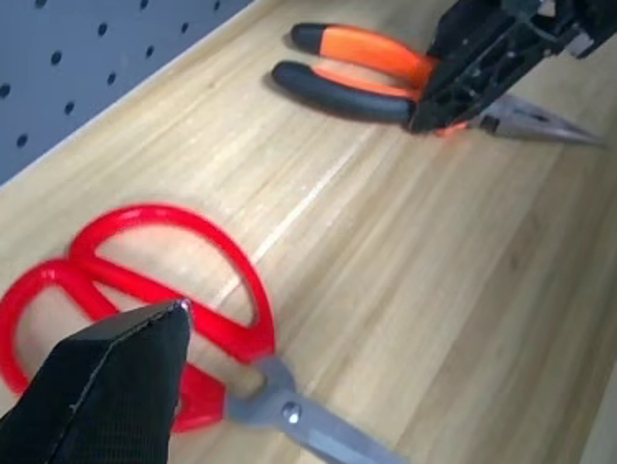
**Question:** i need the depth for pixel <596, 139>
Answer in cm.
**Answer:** 31.2 centimeters

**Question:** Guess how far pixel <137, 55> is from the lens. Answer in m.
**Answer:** 0.292 meters

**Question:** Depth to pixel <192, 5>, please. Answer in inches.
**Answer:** 12.1 inches

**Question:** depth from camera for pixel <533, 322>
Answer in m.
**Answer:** 0.245 meters

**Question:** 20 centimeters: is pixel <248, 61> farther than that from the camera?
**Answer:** yes

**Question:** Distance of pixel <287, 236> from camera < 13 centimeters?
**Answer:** no

